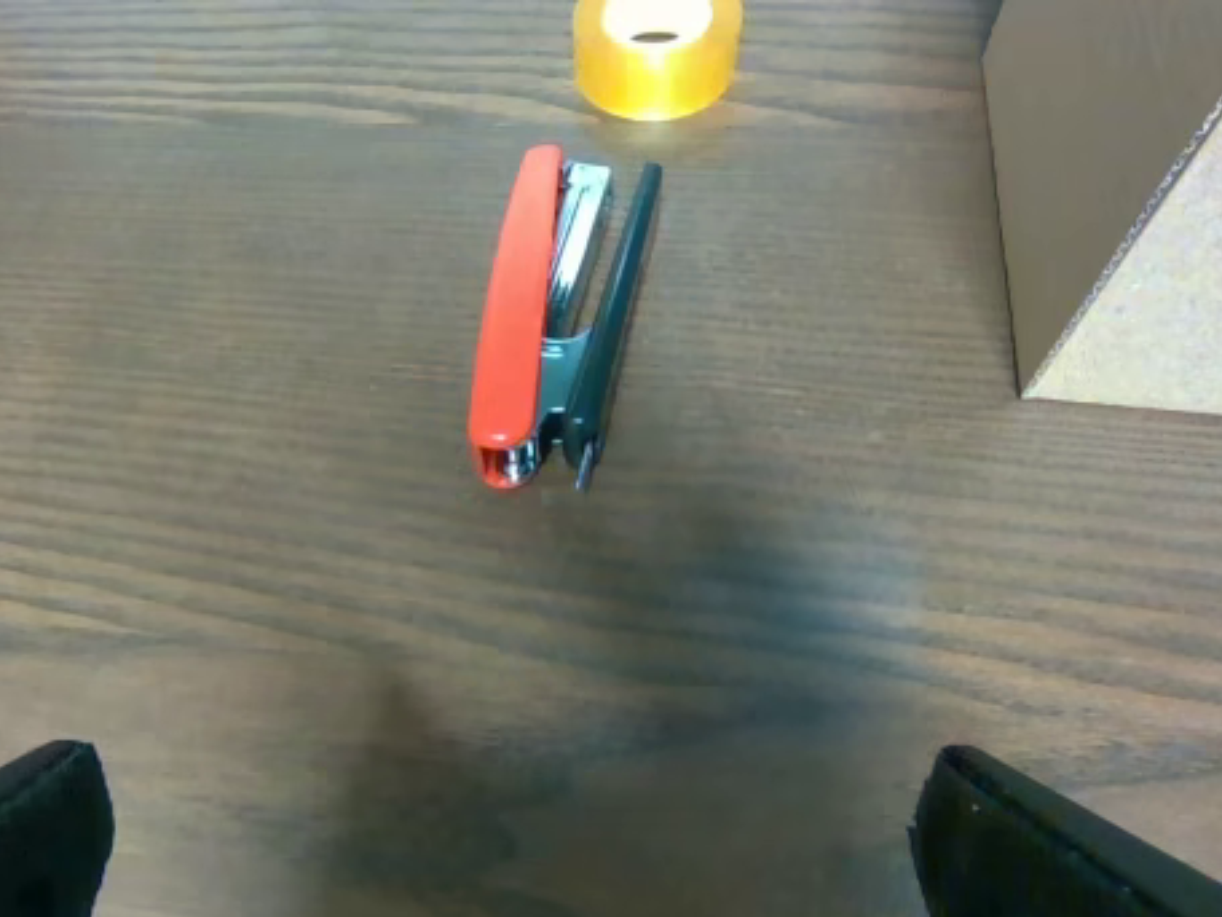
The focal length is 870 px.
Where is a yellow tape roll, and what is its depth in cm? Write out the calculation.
Position in the image: (655, 44)
Endpoints: (574, 60), (735, 60)
Apparent size = 735 - 574 = 161 px
Actual size ≈ 5.0 cm
Distance = focal length * actual size / apparent size = 870 * 5.0 / 161 = 27.0 cm
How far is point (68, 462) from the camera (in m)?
0.231
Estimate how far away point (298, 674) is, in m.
0.195
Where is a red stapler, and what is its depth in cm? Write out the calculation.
Position in the image: (542, 363)
Endpoints: (487, 305), (625, 337)
Apparent size = sqrt((625 - 487)^2 + (337 - 305)^2) = 142 px
Actual size ≈ 3.6 cm
Distance = focal length * actual size / apparent size = 870 * 3.6 / 142 = 22.1 cm
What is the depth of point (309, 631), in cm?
20.0
